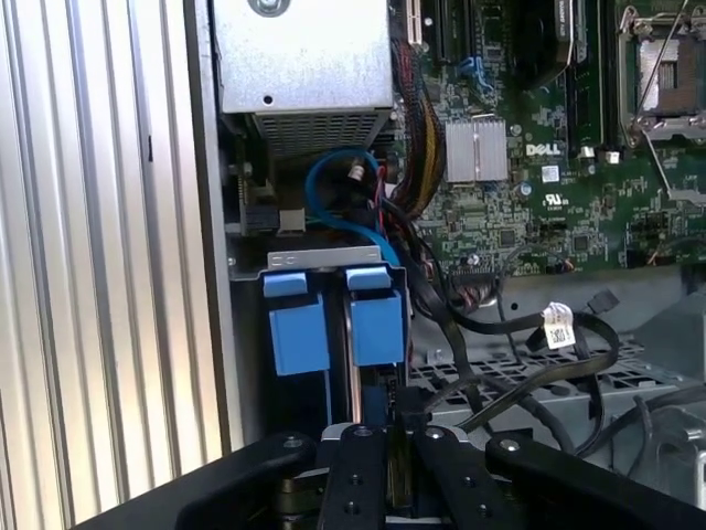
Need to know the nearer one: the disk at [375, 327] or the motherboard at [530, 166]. disk
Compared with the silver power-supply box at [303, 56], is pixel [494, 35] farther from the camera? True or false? True
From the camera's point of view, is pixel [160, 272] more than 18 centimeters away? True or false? True
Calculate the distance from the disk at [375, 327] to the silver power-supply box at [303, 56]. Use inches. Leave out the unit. 4.1
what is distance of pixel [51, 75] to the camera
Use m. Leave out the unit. 0.303
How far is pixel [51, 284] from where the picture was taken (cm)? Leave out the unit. 30.9
